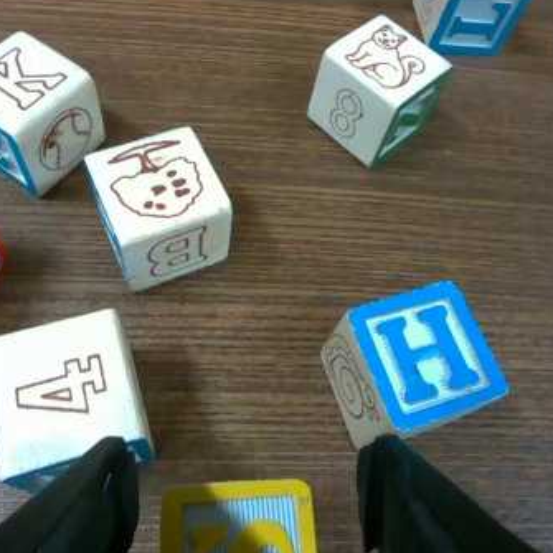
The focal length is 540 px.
the blue-marked cube near (406,355) forward separation from the jaw tips along the approach axis = 3.1cm
gap fingertips the brown drawing near (157,192) = 7.2cm
finger alignment to the blue-marked cube near (406,355) = 3.5cm to the right, 0.2cm up
